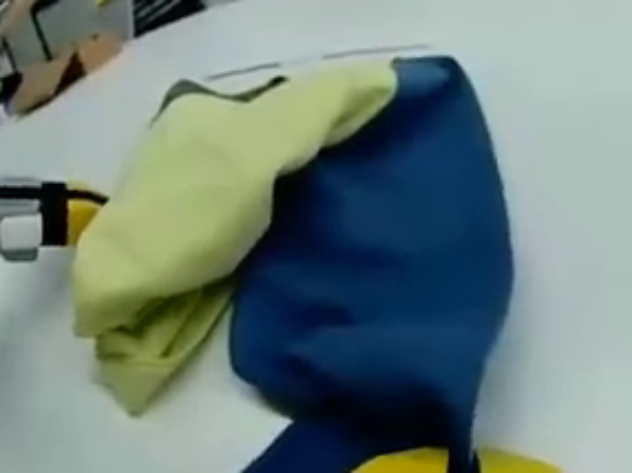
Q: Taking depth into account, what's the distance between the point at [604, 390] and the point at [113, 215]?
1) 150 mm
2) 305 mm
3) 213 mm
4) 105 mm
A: 3
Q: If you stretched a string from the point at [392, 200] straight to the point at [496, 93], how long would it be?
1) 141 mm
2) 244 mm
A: 1
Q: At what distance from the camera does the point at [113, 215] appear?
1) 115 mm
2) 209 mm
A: 2
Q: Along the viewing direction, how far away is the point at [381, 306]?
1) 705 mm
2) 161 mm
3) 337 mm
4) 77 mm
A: 2
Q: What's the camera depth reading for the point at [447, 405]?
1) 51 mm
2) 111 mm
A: 2
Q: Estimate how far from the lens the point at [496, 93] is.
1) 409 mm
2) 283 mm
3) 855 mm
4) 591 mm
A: 2
